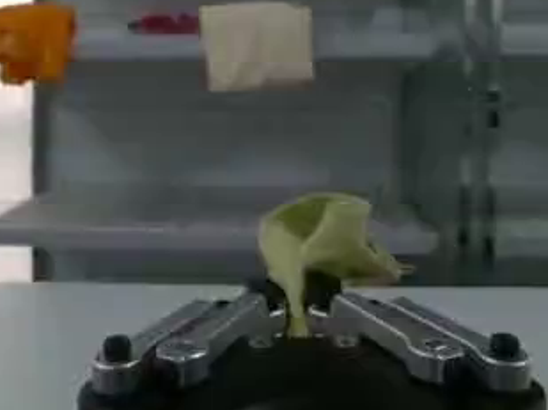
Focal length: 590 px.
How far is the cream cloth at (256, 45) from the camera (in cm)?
107.1
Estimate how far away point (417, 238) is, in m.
1.061
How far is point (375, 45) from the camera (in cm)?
105.8
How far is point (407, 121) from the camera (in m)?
1.361
